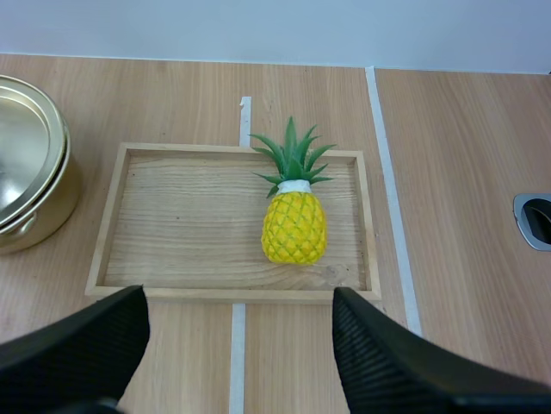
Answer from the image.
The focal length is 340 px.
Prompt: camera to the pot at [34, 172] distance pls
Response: About 0.283 m.

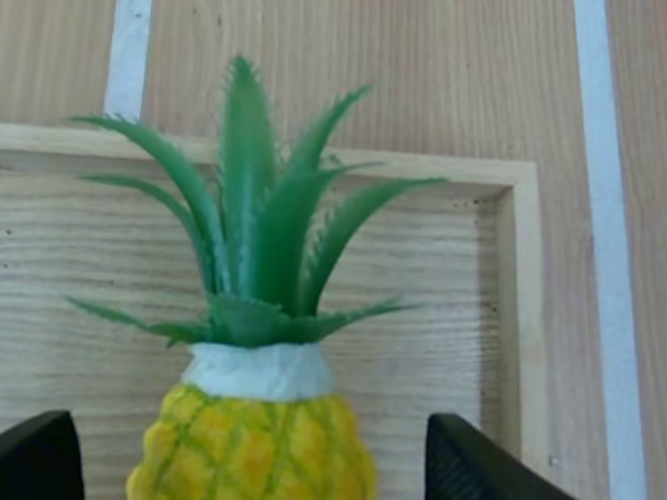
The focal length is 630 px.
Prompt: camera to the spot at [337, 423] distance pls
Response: About 0.133 m.

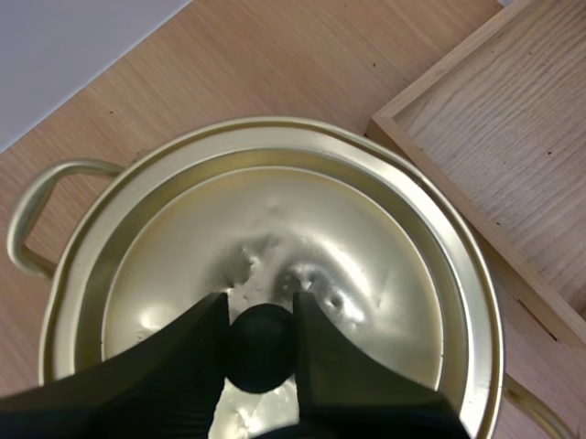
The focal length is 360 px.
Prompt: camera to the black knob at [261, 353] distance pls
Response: About 0.113 m.

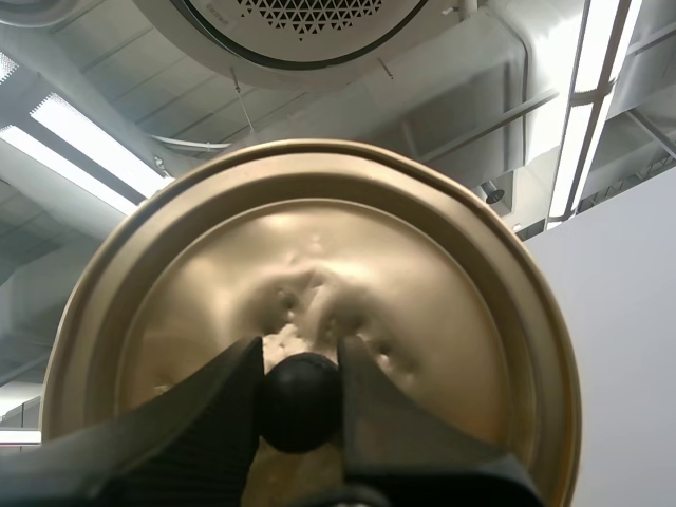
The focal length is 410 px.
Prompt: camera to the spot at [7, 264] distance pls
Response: About 1.971 m.

